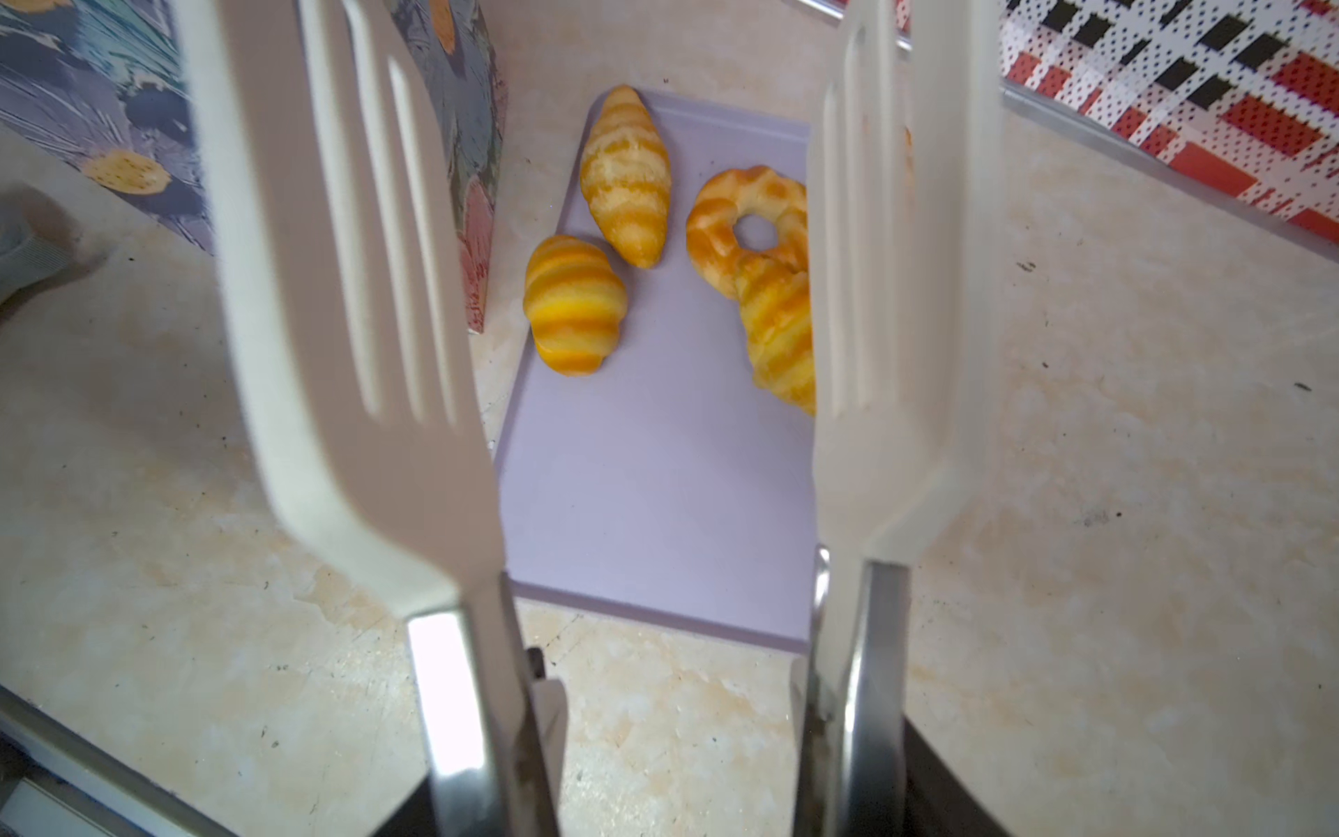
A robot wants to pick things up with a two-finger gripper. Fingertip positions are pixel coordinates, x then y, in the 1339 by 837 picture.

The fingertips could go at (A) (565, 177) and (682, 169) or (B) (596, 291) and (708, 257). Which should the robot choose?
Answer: A

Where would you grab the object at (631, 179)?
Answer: [[567, 175], [682, 179]]

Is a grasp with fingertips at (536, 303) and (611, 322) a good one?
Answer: No

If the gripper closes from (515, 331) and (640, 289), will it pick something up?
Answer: Yes

